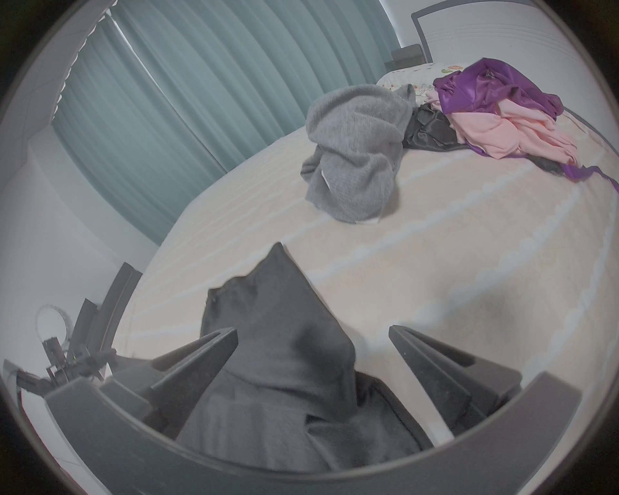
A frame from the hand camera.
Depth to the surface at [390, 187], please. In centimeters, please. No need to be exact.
15 centimeters

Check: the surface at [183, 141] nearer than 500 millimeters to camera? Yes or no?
no

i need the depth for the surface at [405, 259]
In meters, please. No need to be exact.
0.13 meters

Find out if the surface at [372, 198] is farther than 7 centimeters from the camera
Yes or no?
yes

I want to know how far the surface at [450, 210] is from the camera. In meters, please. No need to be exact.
0.14 meters

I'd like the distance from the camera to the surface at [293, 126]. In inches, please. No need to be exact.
43 inches

